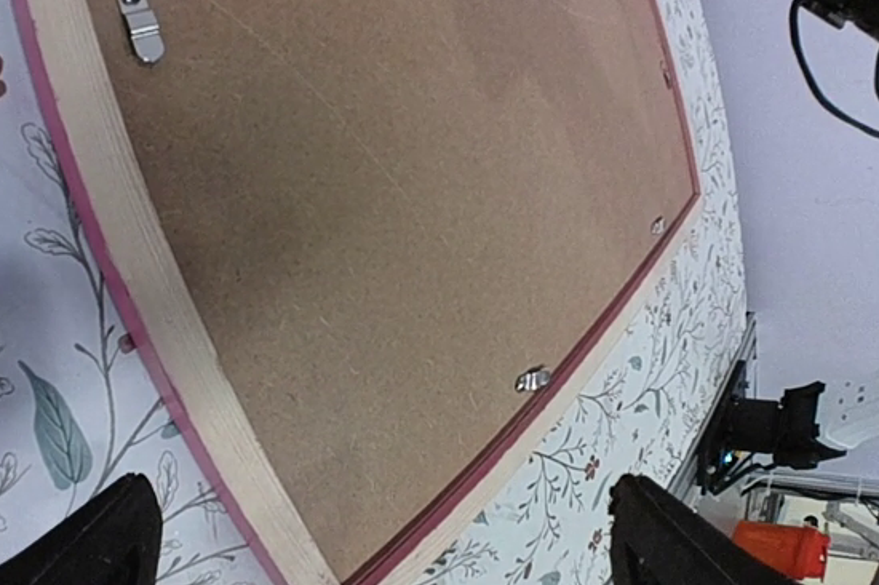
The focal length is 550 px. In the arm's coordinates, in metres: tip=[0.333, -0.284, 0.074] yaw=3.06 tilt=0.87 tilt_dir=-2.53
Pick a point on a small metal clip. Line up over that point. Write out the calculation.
Small metal clip: pixel (143, 26)
Spot straight below the gripper: (253, 449)
Error right in the image ~ -0.030 m
Error up in the image ~ 0.108 m
Image right, in the arm's axes = (cos(yaw), sin(yaw)) = (cos(3.06), sin(3.06)) = (-0.997, 0.082)
Image up, in the arm's axes = (-sin(yaw), cos(yaw)) = (-0.082, -0.997)
Move = error right * image right + error up * image up = -0.030 * (-0.997, 0.082) + 0.108 * (-0.082, -0.997) = (0.021, -0.110) m
Target = tip + move = (0.333, -0.284) + (0.021, -0.110) = (0.354, -0.394) m
Distance to move = sqrt(0.021**2 + (-0.110)**2) = 0.112 m
Lined up to begin with (within 0.02 m)? 0.112 >= 0.02, so no
